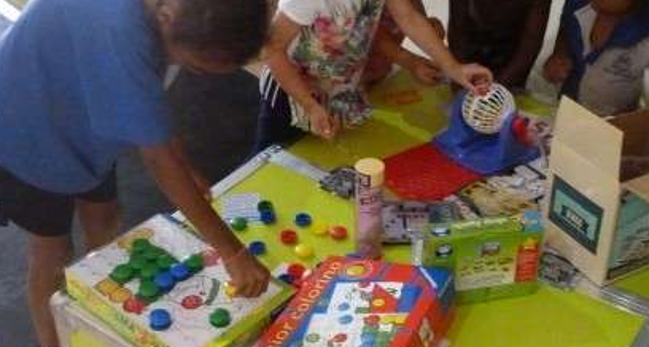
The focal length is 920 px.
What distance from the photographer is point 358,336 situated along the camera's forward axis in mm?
1238

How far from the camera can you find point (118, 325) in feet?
4.42

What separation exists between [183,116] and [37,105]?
1.25m

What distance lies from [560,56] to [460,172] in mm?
483

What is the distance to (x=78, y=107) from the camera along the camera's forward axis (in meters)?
1.40

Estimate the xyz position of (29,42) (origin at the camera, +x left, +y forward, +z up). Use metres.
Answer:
(0.43, 1.34, 0.19)

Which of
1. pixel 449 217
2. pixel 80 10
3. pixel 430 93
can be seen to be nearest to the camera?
pixel 80 10

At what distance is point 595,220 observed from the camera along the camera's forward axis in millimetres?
1415

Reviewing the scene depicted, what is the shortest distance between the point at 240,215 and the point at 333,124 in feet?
0.94

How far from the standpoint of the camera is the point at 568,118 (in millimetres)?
1431

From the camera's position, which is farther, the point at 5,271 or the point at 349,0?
the point at 5,271

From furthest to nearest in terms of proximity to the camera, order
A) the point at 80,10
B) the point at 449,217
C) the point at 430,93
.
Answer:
the point at 430,93, the point at 449,217, the point at 80,10

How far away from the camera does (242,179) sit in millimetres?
1736

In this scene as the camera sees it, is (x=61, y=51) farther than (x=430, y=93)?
No

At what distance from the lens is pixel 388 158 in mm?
1798

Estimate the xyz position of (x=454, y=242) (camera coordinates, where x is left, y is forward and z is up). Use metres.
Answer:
(-0.19, 1.39, -0.10)

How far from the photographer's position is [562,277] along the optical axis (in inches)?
58.6

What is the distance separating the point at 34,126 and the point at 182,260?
1.00 ft

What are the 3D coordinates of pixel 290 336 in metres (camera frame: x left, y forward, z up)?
(0.05, 1.27, -0.22)

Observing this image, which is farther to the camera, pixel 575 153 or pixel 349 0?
pixel 349 0

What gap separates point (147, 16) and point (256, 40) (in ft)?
0.52

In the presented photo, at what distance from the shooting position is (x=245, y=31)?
4.01ft

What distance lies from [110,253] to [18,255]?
0.81 meters
